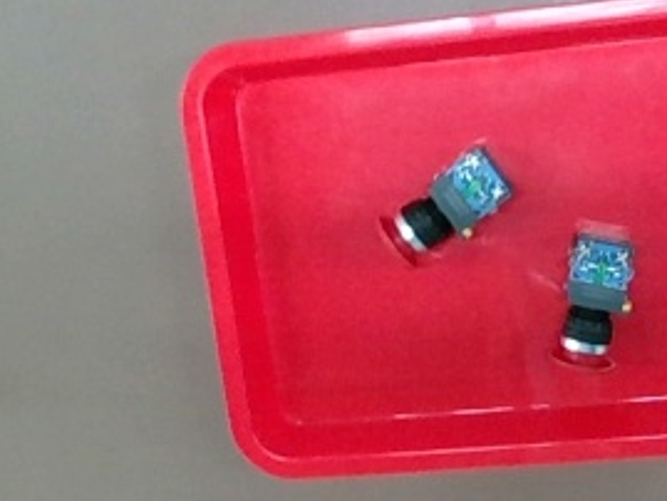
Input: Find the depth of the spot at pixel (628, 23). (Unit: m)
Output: 0.507m.
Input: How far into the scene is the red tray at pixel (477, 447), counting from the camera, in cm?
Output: 57.4cm.
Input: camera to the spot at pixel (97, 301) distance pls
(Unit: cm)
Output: 63.7cm.
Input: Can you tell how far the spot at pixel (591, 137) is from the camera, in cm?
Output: 54.3cm.
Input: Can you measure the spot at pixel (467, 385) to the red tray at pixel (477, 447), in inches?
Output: 1.6in.
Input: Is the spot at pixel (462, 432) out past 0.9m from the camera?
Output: Nope.
